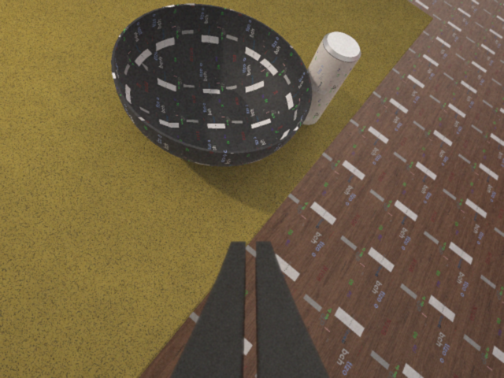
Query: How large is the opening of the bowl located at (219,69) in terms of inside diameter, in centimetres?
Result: 24.0
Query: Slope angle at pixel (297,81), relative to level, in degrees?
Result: 80
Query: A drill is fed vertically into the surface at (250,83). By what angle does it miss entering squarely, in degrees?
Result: 36
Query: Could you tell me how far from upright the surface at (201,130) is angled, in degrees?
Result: 90
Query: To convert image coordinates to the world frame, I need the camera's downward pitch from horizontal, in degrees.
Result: 60
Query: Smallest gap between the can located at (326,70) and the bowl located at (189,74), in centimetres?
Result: 0.5
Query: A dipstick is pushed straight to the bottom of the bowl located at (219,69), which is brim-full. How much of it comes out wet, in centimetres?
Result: 8.5
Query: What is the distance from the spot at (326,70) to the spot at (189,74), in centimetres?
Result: 20.6
